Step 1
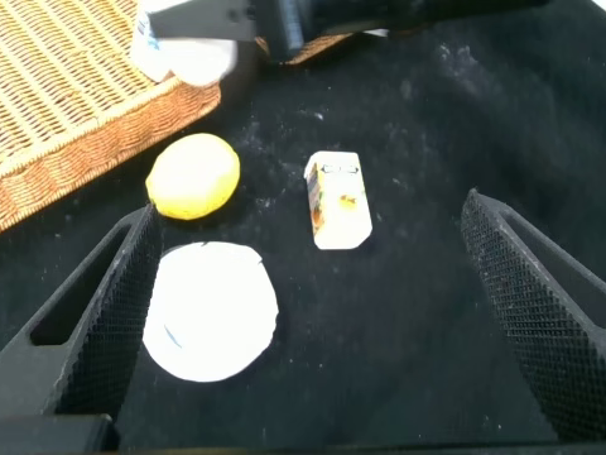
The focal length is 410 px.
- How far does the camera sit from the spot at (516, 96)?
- 52.8 centimetres
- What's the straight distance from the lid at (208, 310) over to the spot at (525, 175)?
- 38.6 centimetres
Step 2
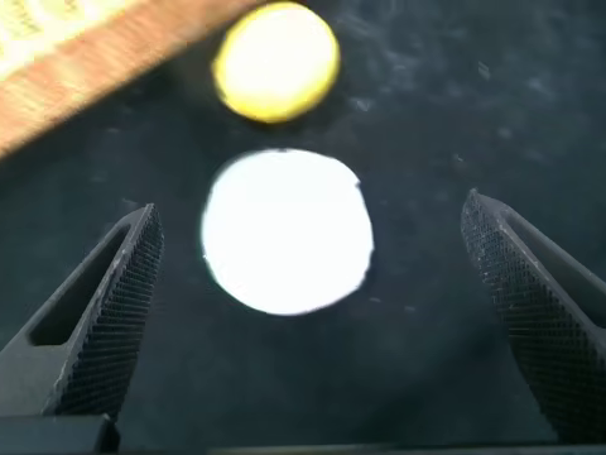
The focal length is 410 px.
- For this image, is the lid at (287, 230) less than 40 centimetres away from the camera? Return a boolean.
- True
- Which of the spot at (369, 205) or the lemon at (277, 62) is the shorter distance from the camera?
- The lemon at (277, 62)
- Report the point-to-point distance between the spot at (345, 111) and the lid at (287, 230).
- 10.4 centimetres
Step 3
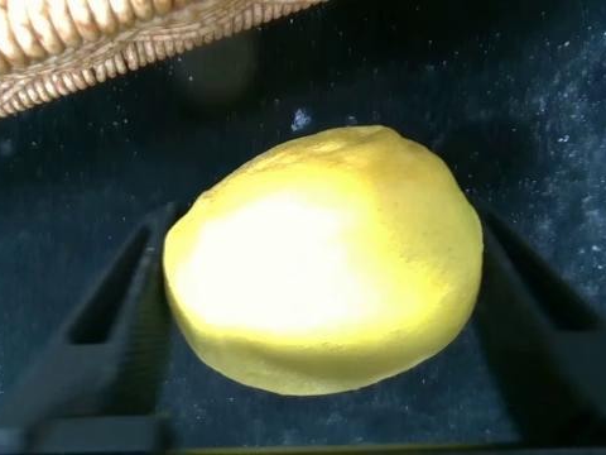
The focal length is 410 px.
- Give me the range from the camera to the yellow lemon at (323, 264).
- 7.7 centimetres
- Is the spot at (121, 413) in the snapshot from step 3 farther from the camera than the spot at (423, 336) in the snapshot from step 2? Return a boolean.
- False
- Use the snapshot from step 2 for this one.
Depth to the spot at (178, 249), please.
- 26.5 centimetres
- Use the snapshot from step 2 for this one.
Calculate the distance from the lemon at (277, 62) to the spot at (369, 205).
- 11.4 centimetres
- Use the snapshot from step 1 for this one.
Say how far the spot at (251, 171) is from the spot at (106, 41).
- 20.2 centimetres
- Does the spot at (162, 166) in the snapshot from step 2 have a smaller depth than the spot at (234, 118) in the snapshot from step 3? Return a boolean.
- False
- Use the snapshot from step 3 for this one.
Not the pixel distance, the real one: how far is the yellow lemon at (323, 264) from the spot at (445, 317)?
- 2.8 centimetres
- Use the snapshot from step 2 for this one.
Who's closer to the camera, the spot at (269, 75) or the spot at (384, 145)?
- The spot at (269, 75)
